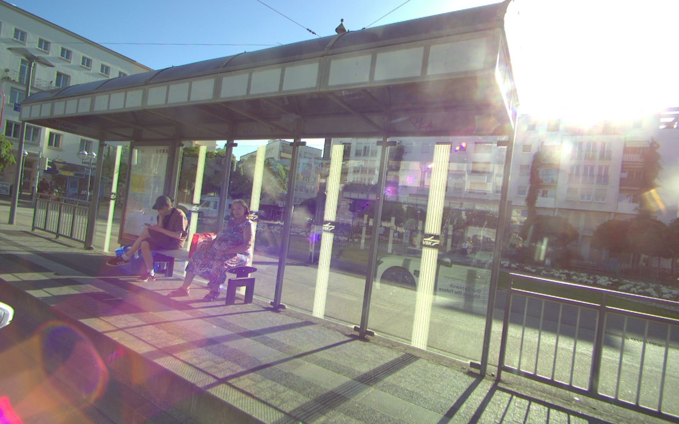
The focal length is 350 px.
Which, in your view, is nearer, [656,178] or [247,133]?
[247,133]

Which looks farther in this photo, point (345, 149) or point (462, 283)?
point (462, 283)

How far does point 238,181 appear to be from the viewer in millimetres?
46114

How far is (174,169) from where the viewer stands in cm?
595

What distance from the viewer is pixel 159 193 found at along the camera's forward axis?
241 inches

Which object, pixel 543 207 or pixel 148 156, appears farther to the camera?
pixel 543 207

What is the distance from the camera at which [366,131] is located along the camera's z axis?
418 cm

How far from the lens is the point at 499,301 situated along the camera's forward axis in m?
9.11

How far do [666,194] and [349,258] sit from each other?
44383 mm

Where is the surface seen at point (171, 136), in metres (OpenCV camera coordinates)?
(-2.99, -1.45, 6.17)

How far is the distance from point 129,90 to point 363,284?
641cm

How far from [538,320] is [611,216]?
44.0 metres

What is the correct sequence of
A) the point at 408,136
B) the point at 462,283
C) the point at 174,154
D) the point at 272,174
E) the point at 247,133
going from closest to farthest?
the point at 408,136
the point at 247,133
the point at 174,154
the point at 462,283
the point at 272,174

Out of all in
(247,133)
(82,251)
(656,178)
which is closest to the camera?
(247,133)

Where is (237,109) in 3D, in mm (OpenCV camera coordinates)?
(-1104, -1143, 3704)

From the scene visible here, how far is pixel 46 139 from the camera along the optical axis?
125 feet

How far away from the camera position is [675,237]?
2363 centimetres

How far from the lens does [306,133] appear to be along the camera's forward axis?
4.60m

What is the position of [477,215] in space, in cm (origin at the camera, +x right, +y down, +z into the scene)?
(1405, -61, 3578)

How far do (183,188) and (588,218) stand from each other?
49892 mm

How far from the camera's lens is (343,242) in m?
22.3

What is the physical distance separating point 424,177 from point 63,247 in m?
50.6

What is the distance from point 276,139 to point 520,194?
5531cm
